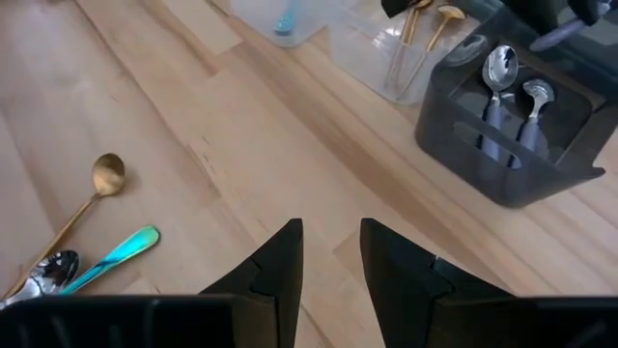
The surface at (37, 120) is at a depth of 34.2 centimetres.
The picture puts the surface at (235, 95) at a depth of 35.2 centimetres.
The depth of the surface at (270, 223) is 28.2 centimetres.
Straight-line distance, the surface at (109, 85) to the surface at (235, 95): 15.1 centimetres.
